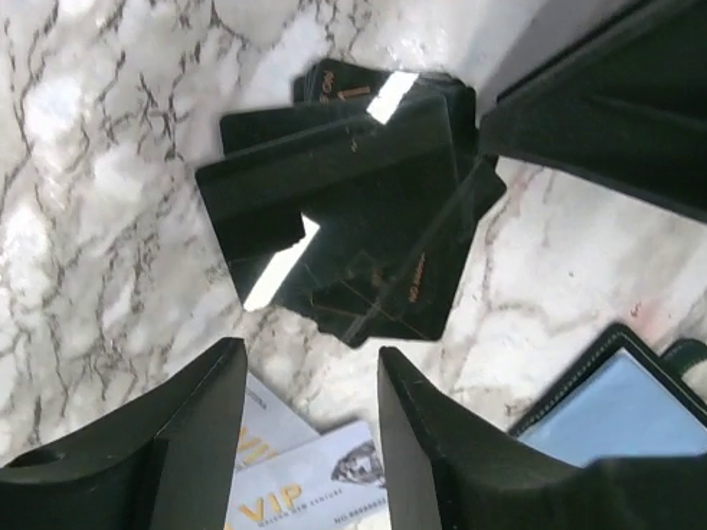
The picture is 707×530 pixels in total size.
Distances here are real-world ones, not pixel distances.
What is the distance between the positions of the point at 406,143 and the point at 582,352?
0.136m

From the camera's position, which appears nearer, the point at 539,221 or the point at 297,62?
the point at 297,62

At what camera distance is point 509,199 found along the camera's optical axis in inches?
8.58

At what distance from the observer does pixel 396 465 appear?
94 mm

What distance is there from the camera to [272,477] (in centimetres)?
22.9

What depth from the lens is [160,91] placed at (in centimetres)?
16.8

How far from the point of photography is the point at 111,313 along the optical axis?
0.619ft

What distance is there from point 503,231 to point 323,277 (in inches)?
2.89

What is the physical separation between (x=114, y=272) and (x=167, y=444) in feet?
0.397

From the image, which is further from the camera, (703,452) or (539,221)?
(703,452)

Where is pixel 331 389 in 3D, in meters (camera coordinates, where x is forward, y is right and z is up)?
(0.227, -0.009, -0.051)

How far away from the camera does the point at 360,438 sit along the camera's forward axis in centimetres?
23.4

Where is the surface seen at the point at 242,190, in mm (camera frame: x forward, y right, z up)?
(184, -36, 24)

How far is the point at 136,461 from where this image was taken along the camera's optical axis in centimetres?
6.9

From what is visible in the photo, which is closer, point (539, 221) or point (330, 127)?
point (330, 127)

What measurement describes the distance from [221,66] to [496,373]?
0.169 metres

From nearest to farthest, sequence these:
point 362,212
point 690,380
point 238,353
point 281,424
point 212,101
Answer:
point 238,353
point 212,101
point 362,212
point 281,424
point 690,380

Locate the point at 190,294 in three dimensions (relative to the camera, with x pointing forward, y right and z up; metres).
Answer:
(0.195, -0.057, -0.010)

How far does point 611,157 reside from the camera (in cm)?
16.6

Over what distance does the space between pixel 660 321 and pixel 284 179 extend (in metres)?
0.193

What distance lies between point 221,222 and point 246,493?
0.380ft

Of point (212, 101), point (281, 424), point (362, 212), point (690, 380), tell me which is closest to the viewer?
point (212, 101)

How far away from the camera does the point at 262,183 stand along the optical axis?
7.27 inches
